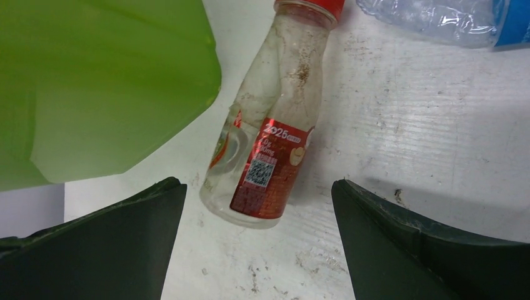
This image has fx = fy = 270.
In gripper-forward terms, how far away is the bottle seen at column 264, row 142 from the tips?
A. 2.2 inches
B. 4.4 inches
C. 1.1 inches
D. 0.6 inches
D.
